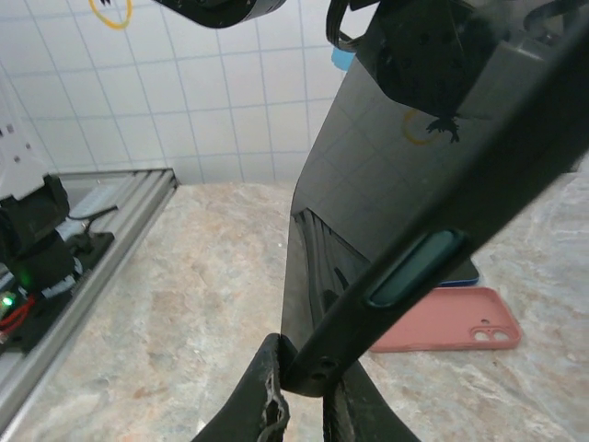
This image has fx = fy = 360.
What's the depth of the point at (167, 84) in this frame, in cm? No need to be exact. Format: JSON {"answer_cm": 62}
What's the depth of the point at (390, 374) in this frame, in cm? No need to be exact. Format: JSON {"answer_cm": 33}
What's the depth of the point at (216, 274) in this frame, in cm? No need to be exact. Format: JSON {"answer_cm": 45}
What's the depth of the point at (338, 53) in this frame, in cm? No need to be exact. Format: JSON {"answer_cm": 57}
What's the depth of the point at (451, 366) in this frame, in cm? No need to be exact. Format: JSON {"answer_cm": 33}
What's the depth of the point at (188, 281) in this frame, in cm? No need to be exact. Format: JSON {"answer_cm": 45}
